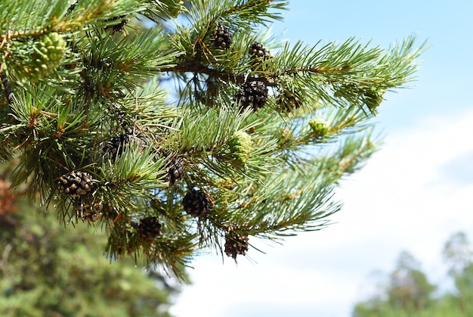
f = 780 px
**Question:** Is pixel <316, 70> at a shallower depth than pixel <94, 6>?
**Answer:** nope

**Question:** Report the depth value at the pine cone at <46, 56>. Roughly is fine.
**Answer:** 0.68 metres

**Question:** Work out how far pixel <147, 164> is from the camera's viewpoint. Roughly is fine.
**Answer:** 0.80 metres

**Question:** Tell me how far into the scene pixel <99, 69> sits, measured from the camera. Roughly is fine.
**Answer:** 0.86 metres

